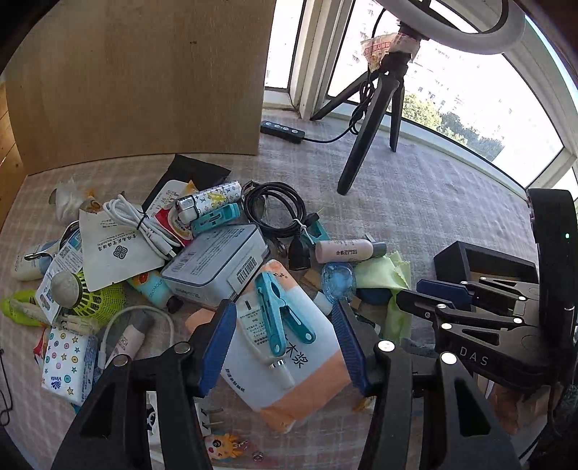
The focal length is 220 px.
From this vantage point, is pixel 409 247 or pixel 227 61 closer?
pixel 227 61

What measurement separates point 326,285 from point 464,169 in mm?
472

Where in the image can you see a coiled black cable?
(275,208)

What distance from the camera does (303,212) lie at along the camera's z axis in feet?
0.691

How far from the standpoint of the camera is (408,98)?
0.323 meters

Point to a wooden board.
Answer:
(137, 76)

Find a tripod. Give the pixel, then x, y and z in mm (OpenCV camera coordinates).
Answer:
[372,116], at (97, -144, 207)

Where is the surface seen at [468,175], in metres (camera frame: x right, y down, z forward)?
(0.419, -0.157, 0.365)

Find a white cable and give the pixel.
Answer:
[141, 222]

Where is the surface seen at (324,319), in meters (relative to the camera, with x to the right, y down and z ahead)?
(0.027, 0.053, 0.149)

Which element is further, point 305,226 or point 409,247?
point 409,247

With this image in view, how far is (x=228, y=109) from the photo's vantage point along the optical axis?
21.9 cm

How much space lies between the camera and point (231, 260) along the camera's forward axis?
0.139 metres

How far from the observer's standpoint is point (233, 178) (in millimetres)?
251

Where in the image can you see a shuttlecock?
(87, 293)

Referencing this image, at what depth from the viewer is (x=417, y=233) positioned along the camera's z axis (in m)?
0.256

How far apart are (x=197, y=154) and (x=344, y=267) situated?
23.2 cm

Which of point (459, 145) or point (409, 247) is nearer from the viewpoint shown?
point (409, 247)

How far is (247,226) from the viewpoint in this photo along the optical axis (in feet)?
0.546

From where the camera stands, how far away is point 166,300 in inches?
6.42

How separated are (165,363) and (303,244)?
15.4 cm

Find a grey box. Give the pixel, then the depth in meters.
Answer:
(217, 268), 0.133 meters

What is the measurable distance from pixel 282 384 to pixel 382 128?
16.91 inches
